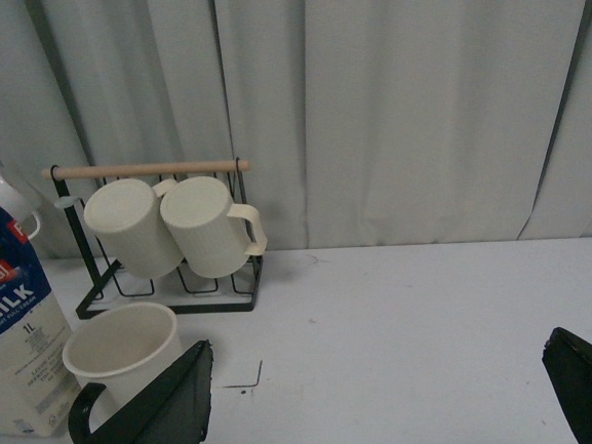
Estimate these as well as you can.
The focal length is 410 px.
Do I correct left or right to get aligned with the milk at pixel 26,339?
left
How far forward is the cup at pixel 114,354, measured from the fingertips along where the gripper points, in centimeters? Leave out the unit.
21.8
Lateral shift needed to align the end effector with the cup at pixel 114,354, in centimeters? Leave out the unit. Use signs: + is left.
22.0
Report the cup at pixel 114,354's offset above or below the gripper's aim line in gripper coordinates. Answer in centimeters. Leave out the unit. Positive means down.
21.8
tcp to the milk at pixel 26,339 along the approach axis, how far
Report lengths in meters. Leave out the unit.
0.167
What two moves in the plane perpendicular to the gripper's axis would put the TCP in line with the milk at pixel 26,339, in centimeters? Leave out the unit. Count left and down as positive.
25.0, 15.3
